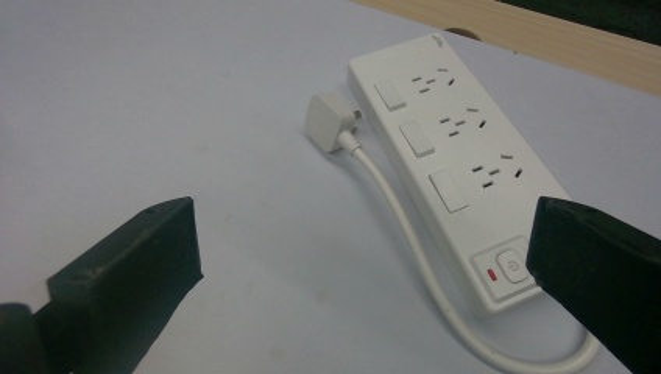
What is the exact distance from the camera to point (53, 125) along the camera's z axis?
0.298 m

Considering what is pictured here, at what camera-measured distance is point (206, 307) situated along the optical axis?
219mm

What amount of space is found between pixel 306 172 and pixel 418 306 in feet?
0.407

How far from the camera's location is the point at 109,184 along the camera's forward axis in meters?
0.266

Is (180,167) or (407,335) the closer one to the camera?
(407,335)

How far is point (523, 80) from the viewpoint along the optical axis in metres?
0.289

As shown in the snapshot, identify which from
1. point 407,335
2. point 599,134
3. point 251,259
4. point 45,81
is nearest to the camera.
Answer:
point 407,335

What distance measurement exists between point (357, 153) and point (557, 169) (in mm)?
151

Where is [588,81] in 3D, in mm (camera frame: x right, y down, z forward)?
(219, -89, 283)

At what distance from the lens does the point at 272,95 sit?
0.299 metres

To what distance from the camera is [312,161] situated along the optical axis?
0.873 feet

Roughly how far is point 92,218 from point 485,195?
0.282m

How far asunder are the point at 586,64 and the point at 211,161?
0.360m

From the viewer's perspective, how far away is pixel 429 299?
0.214 metres

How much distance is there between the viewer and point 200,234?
24.3 cm

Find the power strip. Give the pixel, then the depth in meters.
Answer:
(445, 164), 0.230 meters

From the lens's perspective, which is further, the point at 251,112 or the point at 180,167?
the point at 251,112

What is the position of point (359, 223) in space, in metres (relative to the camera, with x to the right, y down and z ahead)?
(0.021, 0.025, 0.240)
